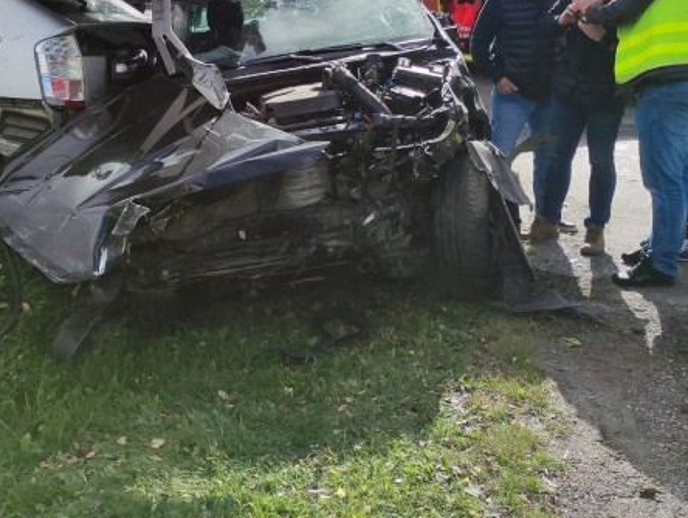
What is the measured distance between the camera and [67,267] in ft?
14.3

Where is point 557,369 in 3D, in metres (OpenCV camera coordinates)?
(0.92, 0.48, 5.08)

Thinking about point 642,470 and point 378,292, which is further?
point 378,292

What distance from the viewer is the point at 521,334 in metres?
5.41

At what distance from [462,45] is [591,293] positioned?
8242 millimetres

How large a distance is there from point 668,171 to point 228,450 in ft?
9.95

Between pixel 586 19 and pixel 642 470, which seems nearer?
pixel 642 470

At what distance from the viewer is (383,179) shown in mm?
5104

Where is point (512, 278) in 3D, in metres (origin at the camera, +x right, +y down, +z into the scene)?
(0.81, 0.09, 5.57)

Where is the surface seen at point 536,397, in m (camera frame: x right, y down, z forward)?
(0.78, 0.56, 4.75)

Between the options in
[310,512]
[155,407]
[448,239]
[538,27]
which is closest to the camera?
[310,512]

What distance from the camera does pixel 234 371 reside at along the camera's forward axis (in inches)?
194

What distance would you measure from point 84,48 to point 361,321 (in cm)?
192

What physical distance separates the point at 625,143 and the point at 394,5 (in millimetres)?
4069

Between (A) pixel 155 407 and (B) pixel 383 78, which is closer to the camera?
(A) pixel 155 407

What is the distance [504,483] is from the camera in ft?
13.2

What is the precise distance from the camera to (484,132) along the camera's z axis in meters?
5.80

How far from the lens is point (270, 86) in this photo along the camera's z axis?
5528 mm

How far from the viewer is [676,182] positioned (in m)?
6.05

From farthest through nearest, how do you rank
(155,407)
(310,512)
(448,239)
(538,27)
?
(538,27) > (448,239) > (155,407) > (310,512)

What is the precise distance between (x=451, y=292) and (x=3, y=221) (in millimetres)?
2225

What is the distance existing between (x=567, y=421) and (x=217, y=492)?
1504 mm

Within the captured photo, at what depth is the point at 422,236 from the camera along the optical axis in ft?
18.2
